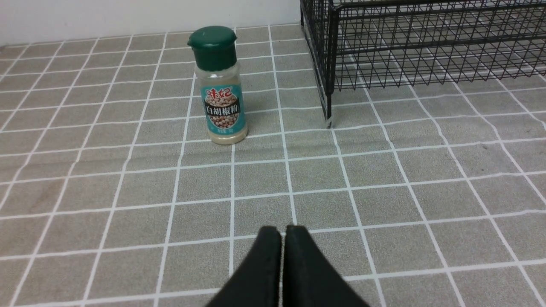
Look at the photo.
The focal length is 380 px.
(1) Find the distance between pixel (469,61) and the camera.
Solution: 473 millimeters.
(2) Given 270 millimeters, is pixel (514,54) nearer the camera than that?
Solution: No.
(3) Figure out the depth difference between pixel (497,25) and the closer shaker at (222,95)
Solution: 205 millimeters.
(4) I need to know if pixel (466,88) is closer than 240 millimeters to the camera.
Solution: No.
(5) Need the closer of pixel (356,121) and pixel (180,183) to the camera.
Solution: Pixel (180,183).
